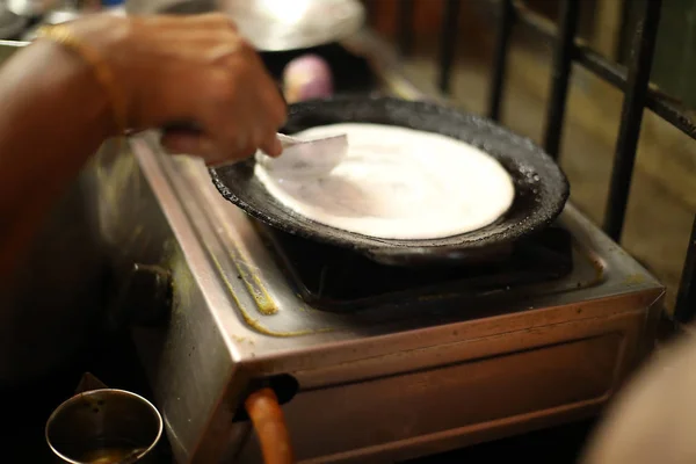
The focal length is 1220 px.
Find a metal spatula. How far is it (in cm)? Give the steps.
Pixel: (292, 153)
Endpoints: (162, 128), (341, 158)
Span in pixels = √((341 − 162)² + (158 − 128)²) = 181 px
True span ≈ 13.9 cm
Distance from the camera = focal length × true span ÷ span in pixels = 1220 × 13.9 ÷ 181 = 93.7 cm
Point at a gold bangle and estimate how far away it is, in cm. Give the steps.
Pixel: (95, 66)
Endpoints: (56, 24), (127, 128)
Span in pixels = √((127 − 56)² + (128 − 24)²) = 126 px
True span ≈ 7.7 cm
Distance from the camera = focal length × true span ÷ span in pixels = 1220 × 7.7 ÷ 126 = 74.6 cm
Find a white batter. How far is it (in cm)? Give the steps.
Pixel: (399, 186)
Endpoints: (255, 174), (513, 188)
Span in pixels = √((513 − 255)² + (188 − 174)²) = 258 px
True span ≈ 20.0 cm
Distance from the camera = focal length × true span ÷ span in pixels = 1220 × 20.0 ÷ 258 = 94.6 cm
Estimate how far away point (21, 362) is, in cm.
91.9
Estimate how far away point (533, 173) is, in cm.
96.5
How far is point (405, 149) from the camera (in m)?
1.008
